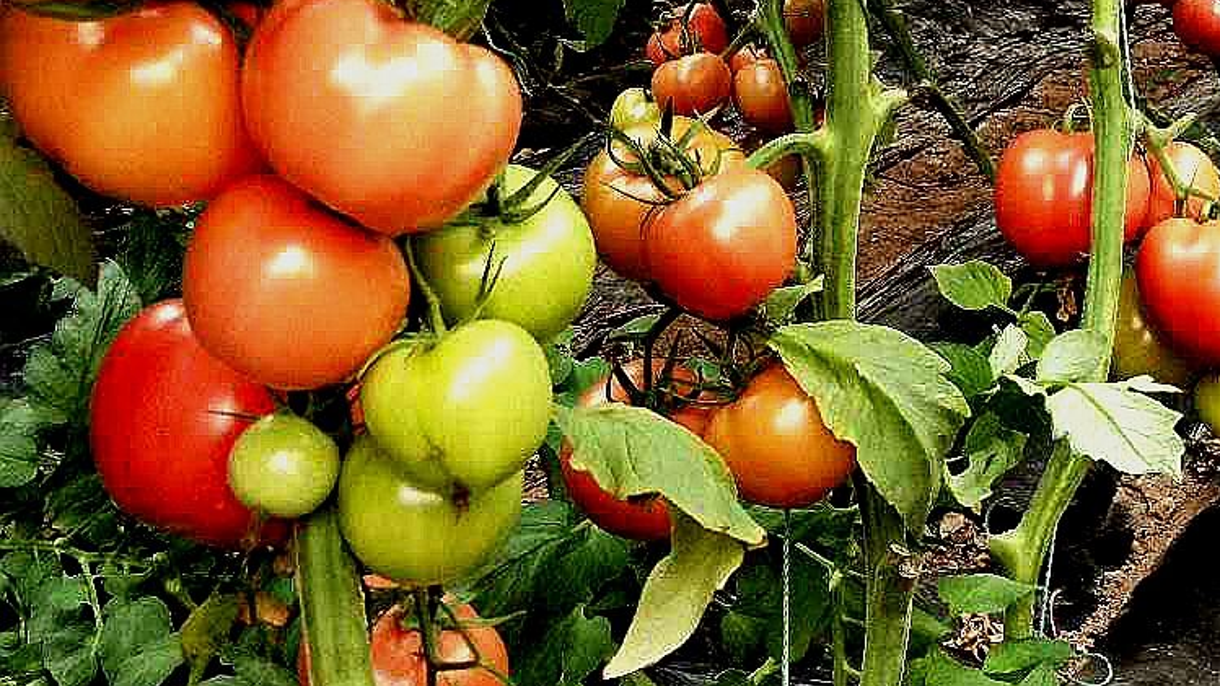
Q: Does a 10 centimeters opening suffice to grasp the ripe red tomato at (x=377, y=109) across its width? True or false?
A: True.
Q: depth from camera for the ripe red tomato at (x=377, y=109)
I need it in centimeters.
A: ~81.5 centimeters.
